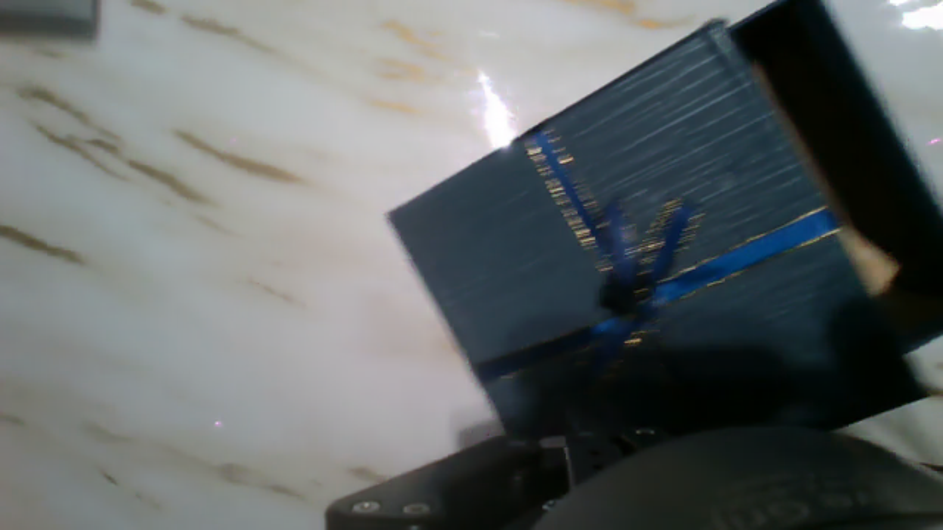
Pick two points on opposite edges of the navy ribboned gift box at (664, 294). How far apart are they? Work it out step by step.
Physical size ~ 18.8 cm
Opposite edges: (489, 393), (908, 158)
Apparent size = sqrt((908 - 489)**2 + (393 - 158)**2) = 480 px
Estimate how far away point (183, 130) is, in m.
0.346
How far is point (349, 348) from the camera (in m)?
0.345
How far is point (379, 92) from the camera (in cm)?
34.0
